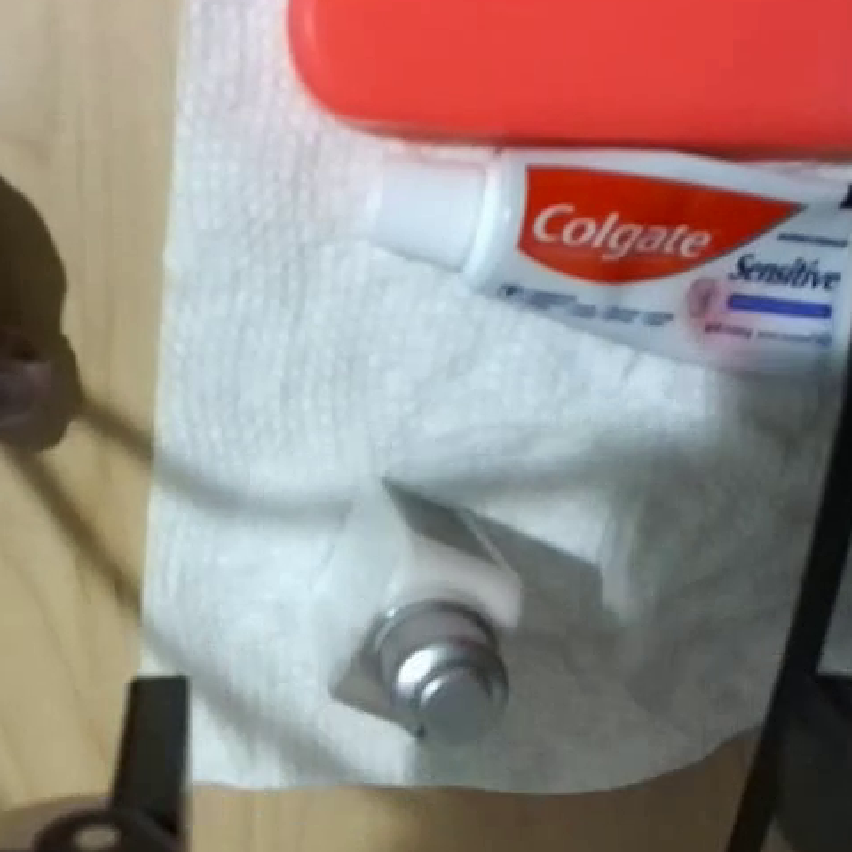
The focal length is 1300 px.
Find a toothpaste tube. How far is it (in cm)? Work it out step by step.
Pixel: (687, 254)
Edges: (598, 333), (631, 151)
Span in the image = sqrt((631 - 598)^2 + (333 - 151)^2) = 185 px
True span: about 3.2 cm
Distance = focal length * true span / span in the image = 1300 * 3.2 / 185 = 22.5 cm
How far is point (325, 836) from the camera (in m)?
0.283
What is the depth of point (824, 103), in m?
0.218
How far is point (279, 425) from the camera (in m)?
0.253
